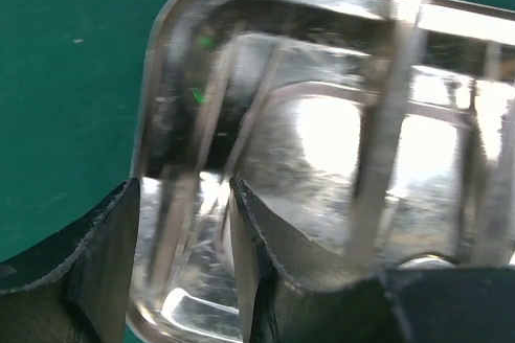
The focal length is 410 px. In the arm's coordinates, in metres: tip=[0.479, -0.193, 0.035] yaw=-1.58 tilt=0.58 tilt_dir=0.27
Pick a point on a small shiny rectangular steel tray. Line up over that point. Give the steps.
Small shiny rectangular steel tray: pixel (260, 52)
Going straight down, the gripper lands at: (192, 169)
Gap right in the image ≈ 0.025 m
Gap up in the image ≈ 0.046 m
Image right, in the arm's axes = (cos(yaw), sin(yaw)) = (cos(-1.58), sin(-1.58)) = (-0.009, -1.000)
Image up, in the arm's axes = (-sin(yaw), cos(yaw)) = (1.000, -0.009)
Move = gap right * image right + gap up * image up = 0.025 * (-0.009, -1.000) + 0.046 * (1.000, -0.009) = (0.046, -0.025) m
Goal = tip + move = (0.479, -0.193) + (0.046, -0.025) = (0.525, -0.218) m
Distance to move = sqrt(0.046^2 + (-0.025)^2) = 0.052 m
Lined up to begin with (within 0.02 m)? 0.052 >= 0.02, so no
